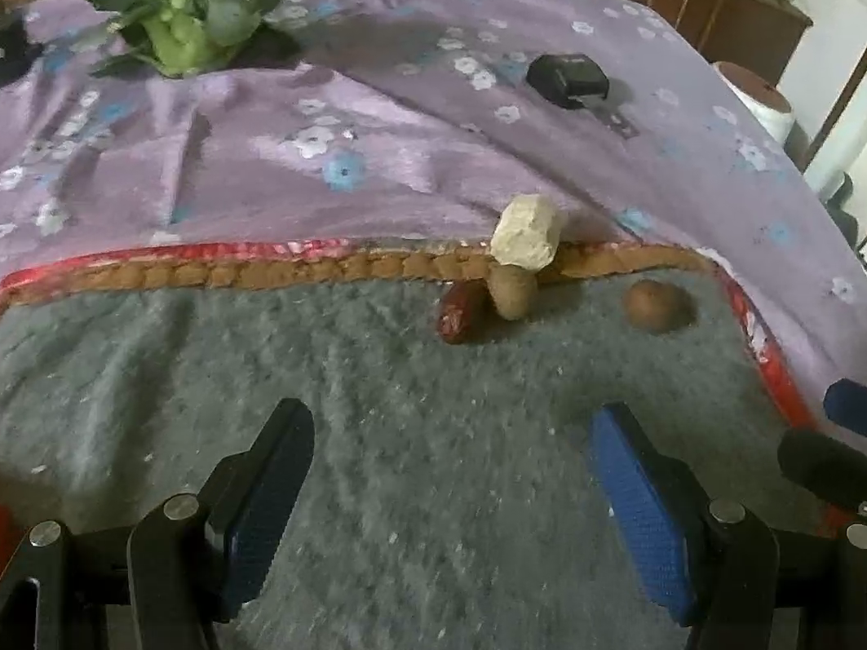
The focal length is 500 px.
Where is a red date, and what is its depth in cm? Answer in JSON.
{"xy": [461, 311], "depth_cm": 19.4}
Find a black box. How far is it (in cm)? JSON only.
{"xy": [569, 79], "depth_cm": 33.0}
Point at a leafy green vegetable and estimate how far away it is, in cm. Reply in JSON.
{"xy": [197, 2], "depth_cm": 26.2}
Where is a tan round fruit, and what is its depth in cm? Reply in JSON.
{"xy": [511, 292], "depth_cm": 20.1}
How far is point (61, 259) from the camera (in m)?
0.194
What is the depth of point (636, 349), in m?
0.214
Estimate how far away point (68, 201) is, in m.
0.223
